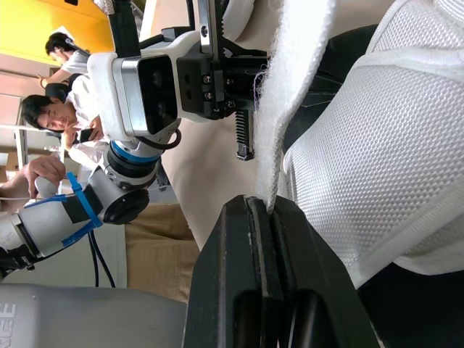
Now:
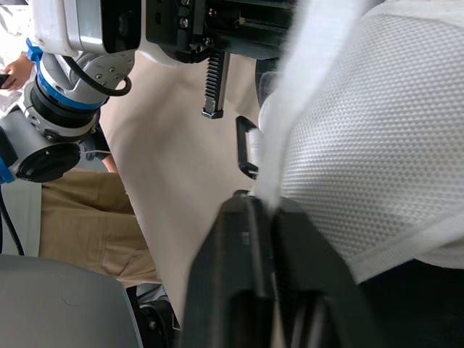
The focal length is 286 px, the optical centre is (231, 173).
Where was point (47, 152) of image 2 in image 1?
[124, 199]
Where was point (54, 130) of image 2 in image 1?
[126, 181]
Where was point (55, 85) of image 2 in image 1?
[123, 147]
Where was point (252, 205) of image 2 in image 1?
on the gripper
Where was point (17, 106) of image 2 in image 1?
[99, 166]
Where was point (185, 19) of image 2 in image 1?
[208, 93]
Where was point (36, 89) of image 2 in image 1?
[111, 152]
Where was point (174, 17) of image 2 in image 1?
[199, 93]
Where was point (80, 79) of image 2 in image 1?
[140, 141]
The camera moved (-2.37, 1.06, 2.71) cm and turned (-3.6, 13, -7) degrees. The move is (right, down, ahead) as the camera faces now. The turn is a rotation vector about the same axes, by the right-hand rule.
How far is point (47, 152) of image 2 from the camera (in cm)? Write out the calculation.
In image 1: (124, 199)
Lens distortion: small
With the camera's turn undone = (124, 199) rotated by (3.6, -13, 7) degrees = (41, 164)
Disparity in y = 164 - 152 = 12 px
Pixels from centre = 164 - 173 = -9 px
Depth = (focal length * move down - pixels from centre * move ahead) / disparity = (286 * 1.06 - (-9) * 2.71) / 12 = (303.16 - (-24.39)) / 12 = 327.55 / 12 = 27.3 cm
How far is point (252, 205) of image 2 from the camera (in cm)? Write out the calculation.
In image 1: it moves with the camera, so can't triangulate
Depth ~ 8.2 cm
